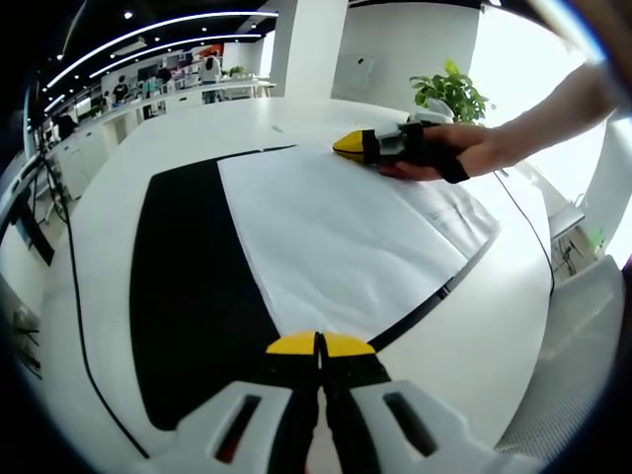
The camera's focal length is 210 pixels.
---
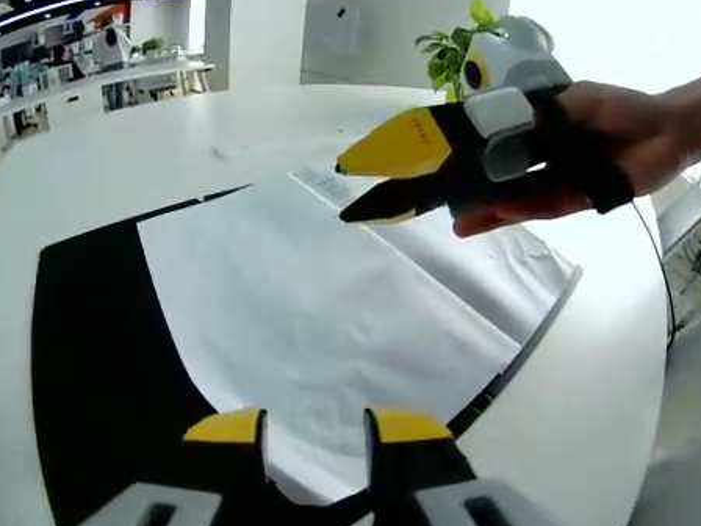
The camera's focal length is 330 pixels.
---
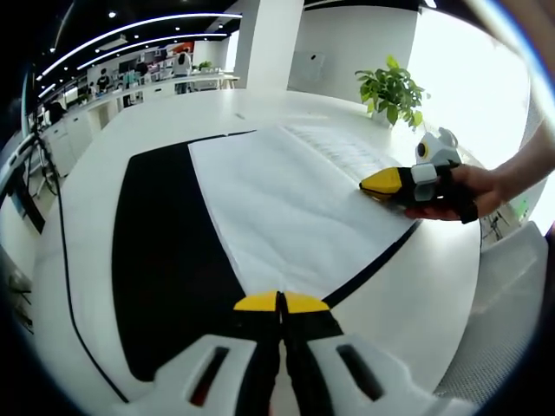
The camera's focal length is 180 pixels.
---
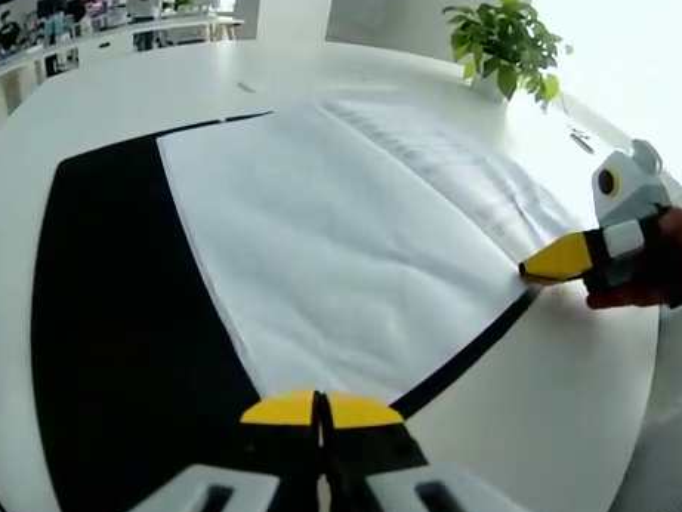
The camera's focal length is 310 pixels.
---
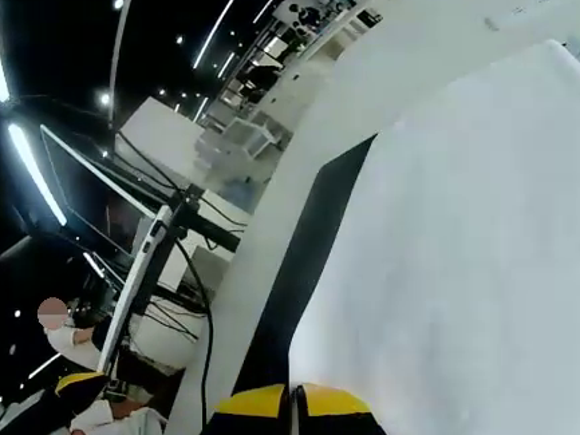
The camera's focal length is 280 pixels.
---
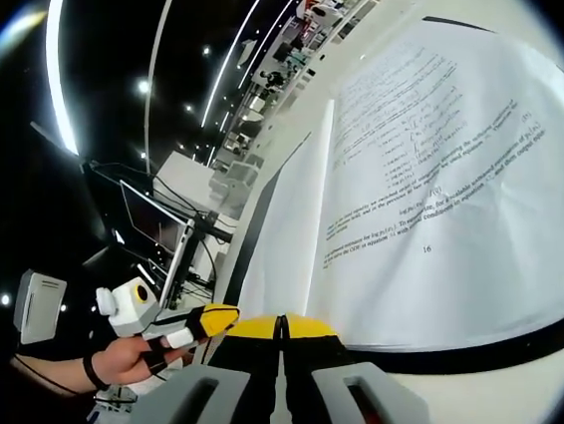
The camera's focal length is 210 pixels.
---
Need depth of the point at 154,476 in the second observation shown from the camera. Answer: Approximately 0.059 m
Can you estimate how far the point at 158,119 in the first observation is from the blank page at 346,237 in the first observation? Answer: Approximately 0.865 m
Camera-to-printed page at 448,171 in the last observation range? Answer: Approximately 0.066 m
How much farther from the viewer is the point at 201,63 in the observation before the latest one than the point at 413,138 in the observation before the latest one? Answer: Approximately 4.166 m
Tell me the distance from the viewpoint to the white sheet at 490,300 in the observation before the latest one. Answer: Approximately 0.086 m
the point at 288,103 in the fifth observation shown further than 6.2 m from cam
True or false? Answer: False
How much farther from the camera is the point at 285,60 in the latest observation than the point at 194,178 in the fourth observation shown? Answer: 4.243 m
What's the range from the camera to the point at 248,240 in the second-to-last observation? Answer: Approximately 0.425 m
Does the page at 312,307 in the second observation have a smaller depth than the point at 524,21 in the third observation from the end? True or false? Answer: True
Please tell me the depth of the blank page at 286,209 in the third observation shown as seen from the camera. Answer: Approximately 0.187 m
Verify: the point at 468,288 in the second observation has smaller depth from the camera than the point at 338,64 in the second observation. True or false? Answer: True
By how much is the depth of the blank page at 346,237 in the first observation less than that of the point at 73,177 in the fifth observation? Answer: 0.173 m
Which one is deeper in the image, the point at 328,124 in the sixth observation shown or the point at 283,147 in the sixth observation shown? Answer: The point at 283,147 in the sixth observation shown
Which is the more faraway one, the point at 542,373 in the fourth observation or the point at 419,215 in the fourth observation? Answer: The point at 419,215 in the fourth observation
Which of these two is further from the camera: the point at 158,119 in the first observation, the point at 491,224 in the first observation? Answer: The point at 158,119 in the first observation
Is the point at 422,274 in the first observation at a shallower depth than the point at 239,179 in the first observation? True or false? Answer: True
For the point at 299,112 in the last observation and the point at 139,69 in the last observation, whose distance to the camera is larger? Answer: The point at 139,69 in the last observation
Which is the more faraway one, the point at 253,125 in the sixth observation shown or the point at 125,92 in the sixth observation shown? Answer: The point at 253,125 in the sixth observation shown
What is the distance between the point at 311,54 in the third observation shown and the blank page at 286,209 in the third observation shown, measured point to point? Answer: Approximately 3.617 m
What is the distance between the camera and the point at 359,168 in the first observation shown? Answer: Approximately 0.288 m
